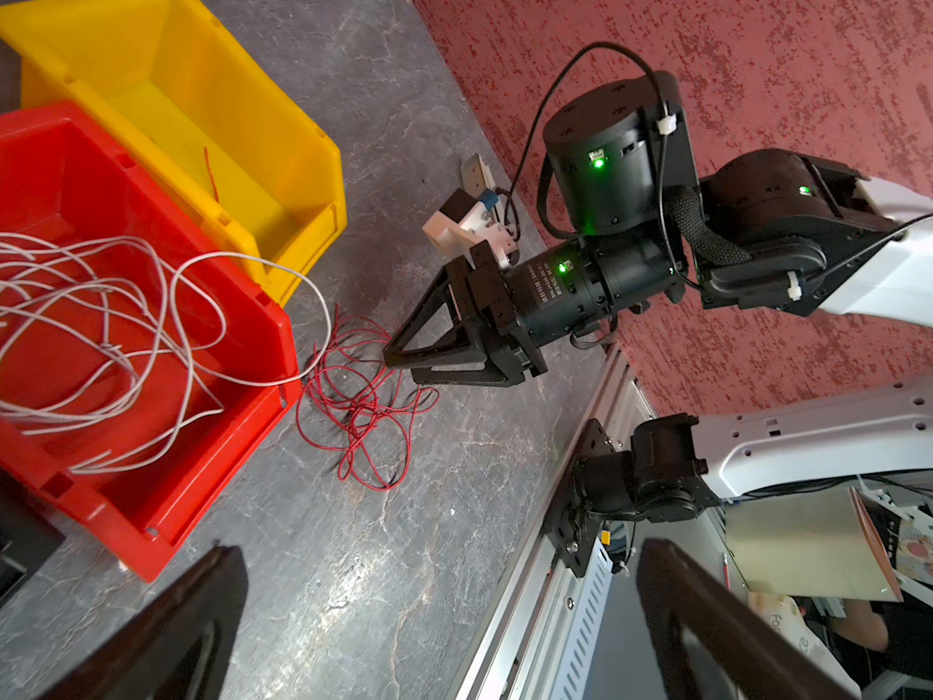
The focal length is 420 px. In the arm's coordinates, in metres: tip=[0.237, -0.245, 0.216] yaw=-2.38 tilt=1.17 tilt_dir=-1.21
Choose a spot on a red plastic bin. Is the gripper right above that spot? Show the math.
Red plastic bin: pixel (29, 172)
Spot straight below the gripper: (189, 582)
Error right in the picture ≈ -0.129 m
Error up in the picture ≈ 0.159 m
Picture right, in the arm's axes = (cos(yaw), sin(yaw)) = (cos(-2.38), sin(-2.38)) = (-0.724, -0.690)
Picture up, in the arm's axes = (-sin(yaw), cos(yaw)) = (0.690, -0.724)
Move = error right × picture right + error up × picture up = -0.129 × (-0.724, -0.690) + 0.159 × (0.690, -0.724) = (0.203, -0.026) m
Target = tip + move = (0.237, -0.245) + (0.203, -0.026) = (0.440, -0.271) m
Distance to move = √(0.203² + (-0.026)²) = 0.205 m
Lined up (within 0.02 m)? 0.205 ≥ 0.02, so no
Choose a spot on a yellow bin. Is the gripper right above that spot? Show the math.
Yellow bin: pixel (128, 48)
Spot straight below the gripper: (189, 582)
Error right in the picture ≈ -0.126 m
Error up in the picture ≈ 0.275 m
Picture right, in the arm's axes = (cos(yaw), sin(yaw)) = (cos(-2.38), sin(-2.38)) = (-0.724, -0.690)
Picture up, in the arm's axes = (-sin(yaw), cos(yaw)) = (0.690, -0.724)
Move = error right × picture right + error up × picture up = -0.126 × (-0.724, -0.690) + 0.275 × (0.690, -0.724) = (0.281, -0.112) m
Target = tip + move = (0.237, -0.245) + (0.281, -0.112) = (0.518, -0.357) m
Distance to move = √(0.281² + (-0.112)²) = 0.302 m
Lined up (within 0.02 m)? 0.302 ≥ 0.02, so no
